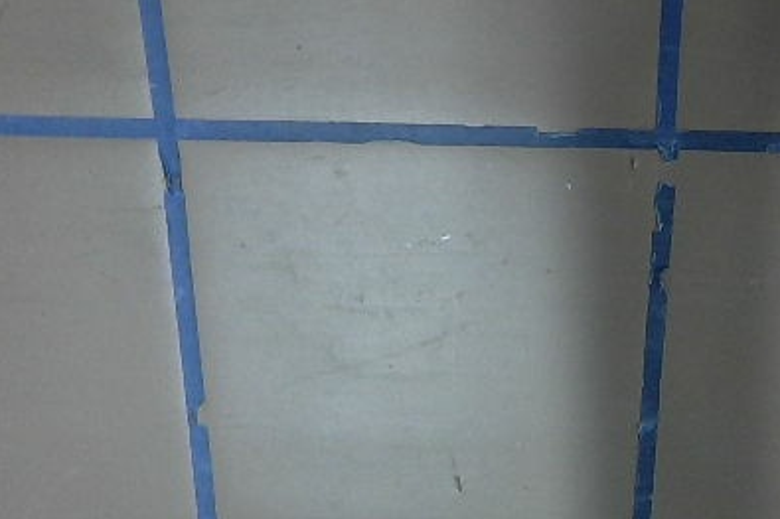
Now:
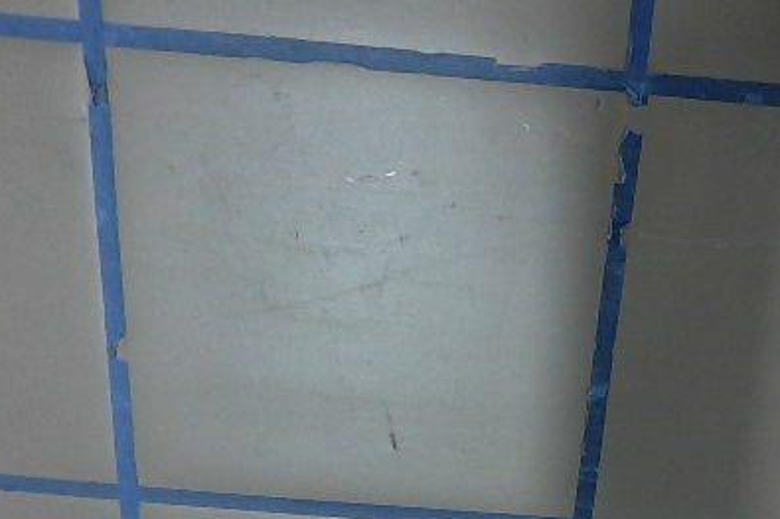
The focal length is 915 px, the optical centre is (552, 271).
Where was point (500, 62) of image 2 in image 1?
[541, 130]
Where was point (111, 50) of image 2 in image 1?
[183, 143]
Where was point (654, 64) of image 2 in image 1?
[682, 122]
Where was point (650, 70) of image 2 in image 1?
[678, 128]
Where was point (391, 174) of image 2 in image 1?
[446, 238]
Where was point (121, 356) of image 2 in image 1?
[201, 421]
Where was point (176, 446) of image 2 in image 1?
[255, 503]
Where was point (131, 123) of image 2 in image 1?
[204, 208]
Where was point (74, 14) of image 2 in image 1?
[148, 113]
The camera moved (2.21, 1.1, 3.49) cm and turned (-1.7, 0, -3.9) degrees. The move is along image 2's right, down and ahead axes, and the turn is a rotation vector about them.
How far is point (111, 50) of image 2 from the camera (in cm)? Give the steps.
In image 1: (183, 143)
Lens distortion: small
Corrected for the turn = (183, 143) rotated by (1.7, 0, 3.9) degrees = (192, 90)
Shift in x = 192 − 111 = 81 px
Pixels from centre = 192 − 552 = -360 px
Depth = (focal length × move right − pixels from centre × move ahead) / shift = (915 × 2.21 − (-360) × 3.49) / 81 = (2022.15 − (-1256.4)) / 81 = 3278.55 / 81 = 40.5 cm
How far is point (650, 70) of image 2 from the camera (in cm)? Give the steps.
In image 1: (678, 128)
Lens distortion: small
Corrected for the turn = (678, 128) rotated by (1.7, 0, 3.9) degrees = (689, 109)
Shift in x = 689 − 650 = 39 px
Pixels from centre = 689 − 552 = 137 px
Depth = (focal length × move right − pixels from centre × move ahead) / shift = (915 × 2.21 − 137 × 3.49) / 39 = (2022.15 − 478.13) / 39 = 1544.02 / 39 = 39.6 cm
